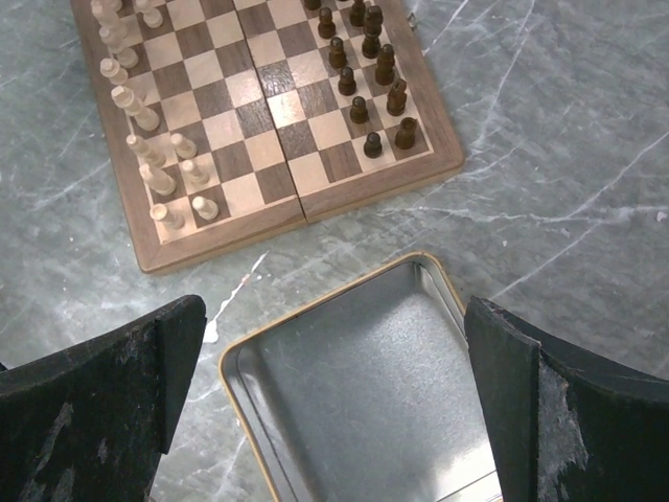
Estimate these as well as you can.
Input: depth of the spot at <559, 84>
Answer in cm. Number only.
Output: 41.1
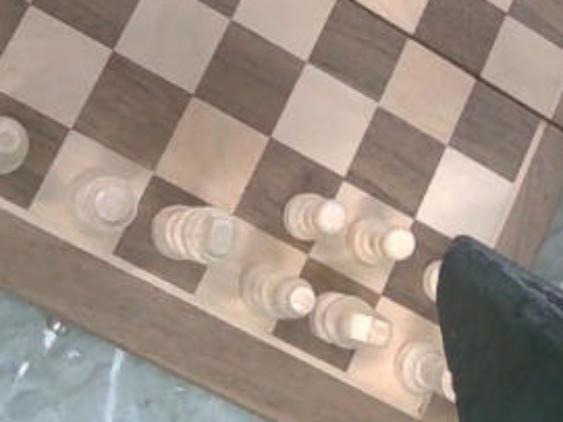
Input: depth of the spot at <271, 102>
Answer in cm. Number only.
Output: 31.0
